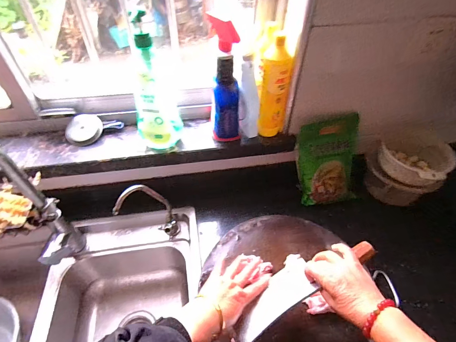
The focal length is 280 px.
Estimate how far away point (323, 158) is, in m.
0.73
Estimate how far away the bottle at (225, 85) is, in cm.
63.7
